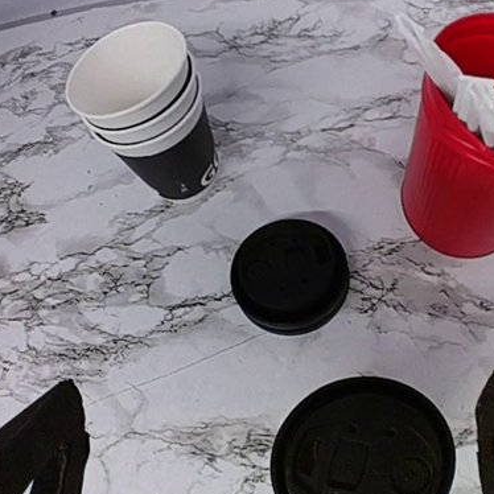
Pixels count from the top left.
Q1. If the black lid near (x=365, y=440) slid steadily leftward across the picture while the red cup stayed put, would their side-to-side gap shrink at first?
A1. no

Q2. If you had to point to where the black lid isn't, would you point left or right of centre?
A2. left

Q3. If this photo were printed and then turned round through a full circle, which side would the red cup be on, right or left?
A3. right

